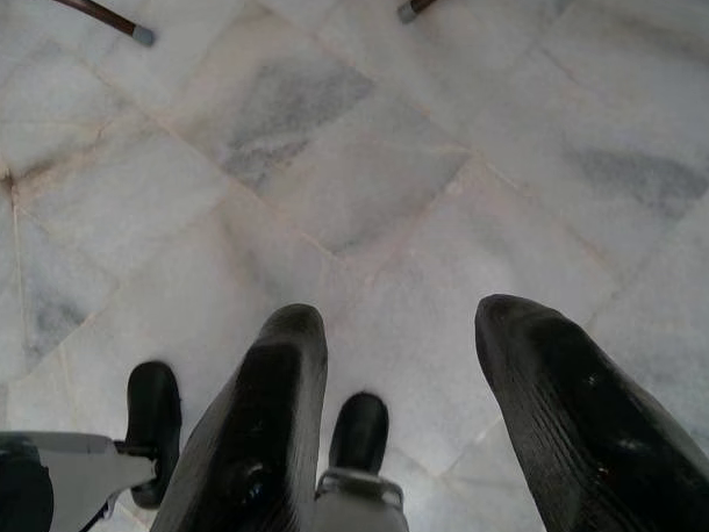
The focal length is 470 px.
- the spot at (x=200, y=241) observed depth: 0.705 meters
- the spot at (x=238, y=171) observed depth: 0.720 meters
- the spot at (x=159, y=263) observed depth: 0.703 meters
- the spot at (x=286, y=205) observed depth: 0.704 meters
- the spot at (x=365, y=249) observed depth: 0.682 meters
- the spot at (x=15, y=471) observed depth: 0.345 meters
